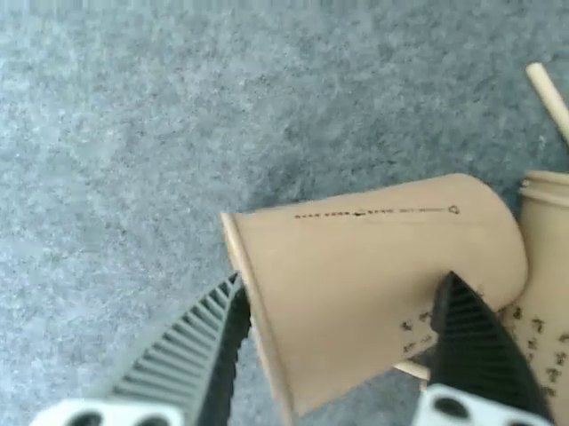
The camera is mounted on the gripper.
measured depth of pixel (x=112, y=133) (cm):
16
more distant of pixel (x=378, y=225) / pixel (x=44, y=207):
pixel (x=44, y=207)
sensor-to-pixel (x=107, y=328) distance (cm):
18
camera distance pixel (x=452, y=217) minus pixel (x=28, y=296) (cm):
-5
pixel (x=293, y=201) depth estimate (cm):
17
